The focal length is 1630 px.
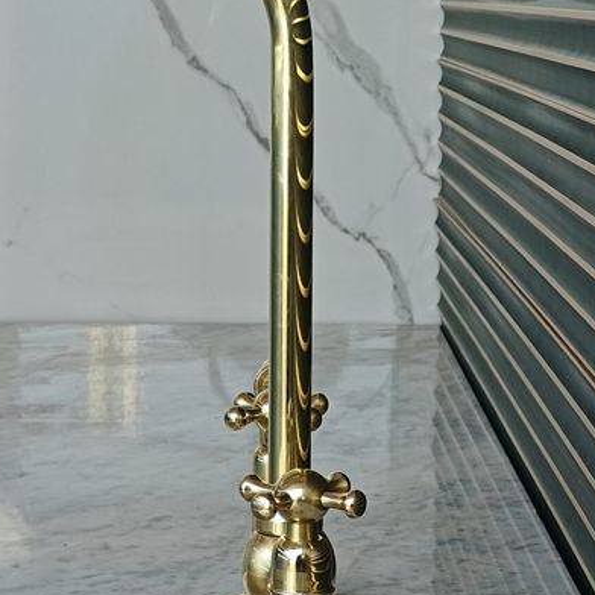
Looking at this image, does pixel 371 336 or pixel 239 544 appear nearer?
pixel 239 544

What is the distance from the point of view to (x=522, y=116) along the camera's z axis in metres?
1.34

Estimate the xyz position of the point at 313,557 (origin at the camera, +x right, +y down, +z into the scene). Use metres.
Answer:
(0.01, 0.12, 0.73)

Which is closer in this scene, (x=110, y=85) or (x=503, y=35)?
(x=503, y=35)

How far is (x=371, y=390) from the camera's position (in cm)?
164

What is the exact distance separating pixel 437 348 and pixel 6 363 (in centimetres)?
49

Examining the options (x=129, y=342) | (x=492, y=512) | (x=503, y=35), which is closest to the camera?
(x=492, y=512)

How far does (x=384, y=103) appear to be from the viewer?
1.98 m

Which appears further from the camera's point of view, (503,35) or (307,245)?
(503,35)

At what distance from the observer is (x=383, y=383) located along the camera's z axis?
168 cm

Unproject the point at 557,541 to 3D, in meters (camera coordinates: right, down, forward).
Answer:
(0.18, 0.17, 1.15)

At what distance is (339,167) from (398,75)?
0.43 feet

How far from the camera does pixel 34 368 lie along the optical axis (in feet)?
5.70

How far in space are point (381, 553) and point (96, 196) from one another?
37.4 inches

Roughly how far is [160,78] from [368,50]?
10.0 inches

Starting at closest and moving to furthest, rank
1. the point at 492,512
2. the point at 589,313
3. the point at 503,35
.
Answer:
the point at 589,313
the point at 492,512
the point at 503,35

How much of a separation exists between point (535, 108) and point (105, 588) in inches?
19.9

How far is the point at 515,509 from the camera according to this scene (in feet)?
4.03

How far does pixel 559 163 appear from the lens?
117 cm

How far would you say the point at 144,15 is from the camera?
196 centimetres

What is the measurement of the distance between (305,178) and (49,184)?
126 centimetres

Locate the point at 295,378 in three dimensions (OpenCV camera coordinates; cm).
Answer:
(0, 4, 77)

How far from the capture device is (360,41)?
6.46 feet
